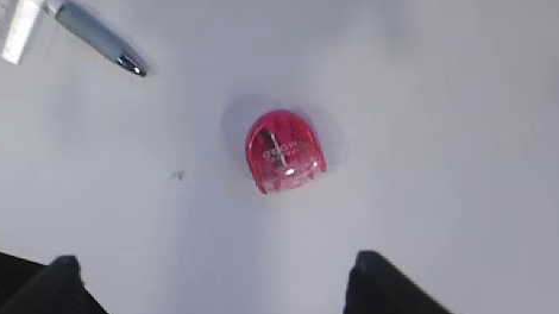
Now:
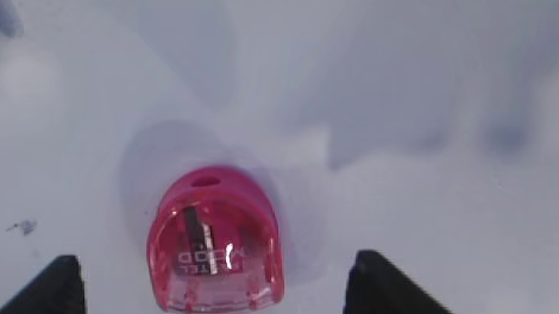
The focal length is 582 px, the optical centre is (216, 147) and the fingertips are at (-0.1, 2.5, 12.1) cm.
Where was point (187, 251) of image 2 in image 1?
[266, 150]
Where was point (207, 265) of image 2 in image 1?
[279, 157]
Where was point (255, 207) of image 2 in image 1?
[295, 116]
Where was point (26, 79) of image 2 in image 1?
[165, 92]
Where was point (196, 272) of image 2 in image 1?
[275, 161]
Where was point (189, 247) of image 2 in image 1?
[267, 148]
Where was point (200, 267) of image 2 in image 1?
[276, 157]
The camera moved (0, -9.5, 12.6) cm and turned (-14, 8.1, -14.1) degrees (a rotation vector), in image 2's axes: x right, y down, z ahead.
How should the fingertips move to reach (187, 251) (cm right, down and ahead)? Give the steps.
In image 1: (266, 150)
Lens distortion: small
With the camera's turn undone = (266, 150) rotated by (14, -8.1, 14.1) degrees = (200, 9)
Shift in y = 9 - 251 = -242 px
Pixels from centre = 9 - 147 = -138 px
Depth = (focal length × move down - pixels from centre × move ahead) / shift = (582 × (-9.5) - (-138) × 12.6) / (-242) = (-5529 - (-1738.8)) / (-242) = -3790.2 / (-242) = 15.7 cm
Right of the camera = (x - centre x) × depth / focal length = (187 - 216) × 15.7 / 582 = -0.8 cm
Down from the camera = (y - centre y) × depth / focal length = (251 - 147) × 15.7 / 582 = 2.8 cm
From the fingertips = (right, down, depth) - fingertips = (-0.8, 2.8, 15.7) - (-0.1, 2.5, 12.1) = (-0.7, 0.3, 3.6) cm
Is that point where the fingertips would close? no
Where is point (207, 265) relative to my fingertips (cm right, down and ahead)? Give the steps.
In image 1: (279, 157)
Lens distortion: small
With the camera's turn undone = (279, 157) rotated by (14, -8.1, 14.1) degrees = (211, 19)
Shift in y = 19 - 265 = -246 px
Pixels from centre = 19 - 147 = -128 px
Depth = (focal length × move down - pixels from centre × move ahead) / shift = (582 × (-9.5) - (-128) × 12.6) / (-246) = (-5529 - (-1612.8)) / (-246) = -3916.2 / (-246) = 15.9 cm
Right of the camera = (x - centre x) × depth / focal length = (207 - 216) × 15.9 / 582 = -0.2 cm
Down from the camera = (y - centre y) × depth / focal length = (265 - 147) × 15.9 / 582 = 3.2 cm
From the fingertips = (right, down, depth) - fingertips = (-0.2, 3.2, 15.9) - (-0.1, 2.5, 12.1) = (-0.1, 0.7, 3.8) cm
Is that point where the fingertips would close? no
